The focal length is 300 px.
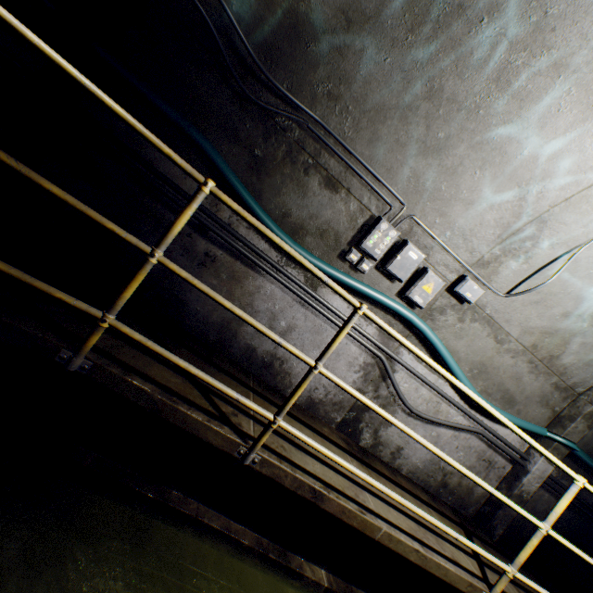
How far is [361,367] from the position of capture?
11.8 feet

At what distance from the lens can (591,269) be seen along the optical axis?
3193 millimetres

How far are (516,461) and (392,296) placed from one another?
9.58 feet

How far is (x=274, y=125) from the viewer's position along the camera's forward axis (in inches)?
114

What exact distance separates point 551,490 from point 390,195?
4.84 meters

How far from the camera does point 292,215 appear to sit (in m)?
3.17

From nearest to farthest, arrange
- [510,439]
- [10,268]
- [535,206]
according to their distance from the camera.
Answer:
1. [10,268]
2. [535,206]
3. [510,439]

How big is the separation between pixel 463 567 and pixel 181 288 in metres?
3.68

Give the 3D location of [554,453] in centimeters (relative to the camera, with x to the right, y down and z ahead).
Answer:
(340, 207, 391)

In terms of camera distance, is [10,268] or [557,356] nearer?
[10,268]

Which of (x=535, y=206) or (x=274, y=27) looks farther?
(x=535, y=206)

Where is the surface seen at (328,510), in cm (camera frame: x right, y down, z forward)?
(24, 158, 219)

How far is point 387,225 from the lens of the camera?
3170 millimetres

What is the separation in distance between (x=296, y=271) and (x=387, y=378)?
1755mm

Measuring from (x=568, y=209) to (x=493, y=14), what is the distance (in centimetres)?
187

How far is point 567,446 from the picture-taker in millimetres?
3832

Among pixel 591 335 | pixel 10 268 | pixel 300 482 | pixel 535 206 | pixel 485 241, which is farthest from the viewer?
pixel 591 335

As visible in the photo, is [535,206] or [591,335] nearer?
[535,206]

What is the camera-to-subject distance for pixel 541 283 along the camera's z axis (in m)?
3.41

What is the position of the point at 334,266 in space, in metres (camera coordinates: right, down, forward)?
(0.43, -0.34, 3.37)

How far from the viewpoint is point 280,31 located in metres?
2.54

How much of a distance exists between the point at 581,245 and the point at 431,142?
192cm

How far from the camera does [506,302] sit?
357cm
